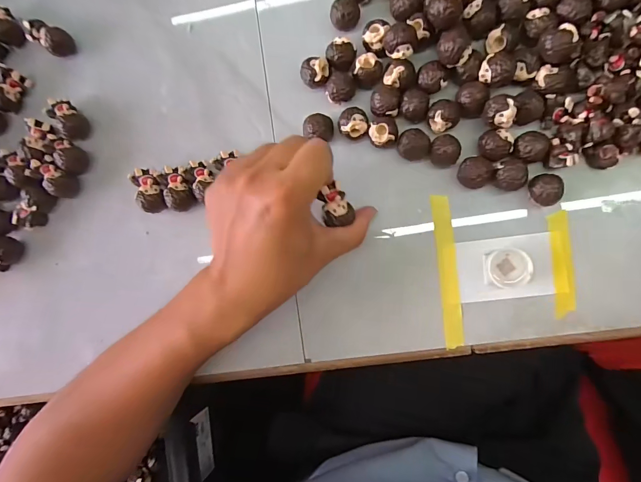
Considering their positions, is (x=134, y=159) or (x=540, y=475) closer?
(x=134, y=159)

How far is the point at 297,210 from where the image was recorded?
0.758 feet

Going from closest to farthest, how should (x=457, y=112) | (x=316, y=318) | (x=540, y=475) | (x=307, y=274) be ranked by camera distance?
(x=307, y=274) < (x=457, y=112) < (x=316, y=318) < (x=540, y=475)

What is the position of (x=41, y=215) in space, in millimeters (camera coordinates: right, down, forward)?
(-263, -24, 343)

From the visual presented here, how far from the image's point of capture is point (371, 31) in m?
0.299

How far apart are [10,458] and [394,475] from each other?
0.312 metres

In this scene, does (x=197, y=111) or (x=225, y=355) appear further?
(x=197, y=111)

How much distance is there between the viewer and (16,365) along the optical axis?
0.355m

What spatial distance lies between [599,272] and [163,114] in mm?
399

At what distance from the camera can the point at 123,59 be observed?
343 mm

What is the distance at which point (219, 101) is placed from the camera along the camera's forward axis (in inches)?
13.29

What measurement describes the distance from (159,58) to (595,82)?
14.56 inches

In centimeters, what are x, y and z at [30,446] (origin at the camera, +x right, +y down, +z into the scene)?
(-21.3, 15.1, 26.7)

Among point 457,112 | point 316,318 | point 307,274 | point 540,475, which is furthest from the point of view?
point 540,475

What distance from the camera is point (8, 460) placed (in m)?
0.269

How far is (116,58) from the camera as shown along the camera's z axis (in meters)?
0.344

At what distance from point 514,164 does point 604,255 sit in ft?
0.344

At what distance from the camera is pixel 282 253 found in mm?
236

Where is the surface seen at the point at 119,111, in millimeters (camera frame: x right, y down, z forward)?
(-191, -122, 343)

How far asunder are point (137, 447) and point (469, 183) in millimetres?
339

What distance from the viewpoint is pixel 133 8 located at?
0.354 meters

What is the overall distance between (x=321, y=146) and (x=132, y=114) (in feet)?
0.705

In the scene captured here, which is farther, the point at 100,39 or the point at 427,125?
the point at 100,39
